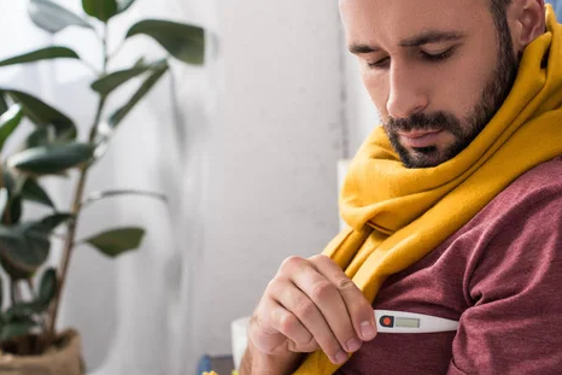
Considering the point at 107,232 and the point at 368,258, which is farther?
the point at 107,232

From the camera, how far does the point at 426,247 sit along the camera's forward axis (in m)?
0.80

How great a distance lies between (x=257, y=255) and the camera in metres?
2.38

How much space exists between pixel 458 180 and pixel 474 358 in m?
0.20

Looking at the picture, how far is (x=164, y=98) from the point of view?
229 cm

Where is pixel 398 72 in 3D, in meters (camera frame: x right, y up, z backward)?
(0.12, 0.12, -0.81)

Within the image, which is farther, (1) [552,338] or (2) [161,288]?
(2) [161,288]

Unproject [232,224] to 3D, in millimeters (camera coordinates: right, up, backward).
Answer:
(-149, -114, -2361)

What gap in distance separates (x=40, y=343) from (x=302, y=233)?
0.83 meters

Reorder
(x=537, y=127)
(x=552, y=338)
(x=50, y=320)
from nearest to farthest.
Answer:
(x=552, y=338) < (x=537, y=127) < (x=50, y=320)

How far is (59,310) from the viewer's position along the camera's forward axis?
2.43 meters

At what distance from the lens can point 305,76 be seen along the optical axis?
2321mm

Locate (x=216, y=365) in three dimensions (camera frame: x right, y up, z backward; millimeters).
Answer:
(-178, -492, -2131)

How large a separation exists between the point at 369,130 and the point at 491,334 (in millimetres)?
1392

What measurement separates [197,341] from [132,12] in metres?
1.00

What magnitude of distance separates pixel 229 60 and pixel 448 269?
1.61 meters

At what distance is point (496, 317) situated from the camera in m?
0.70

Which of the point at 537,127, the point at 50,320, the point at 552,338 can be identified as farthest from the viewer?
the point at 50,320

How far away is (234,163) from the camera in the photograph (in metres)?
2.34

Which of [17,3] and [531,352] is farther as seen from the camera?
[17,3]

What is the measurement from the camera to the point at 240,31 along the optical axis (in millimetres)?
2286

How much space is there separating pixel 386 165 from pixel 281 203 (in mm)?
1455

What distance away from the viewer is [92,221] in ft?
7.92
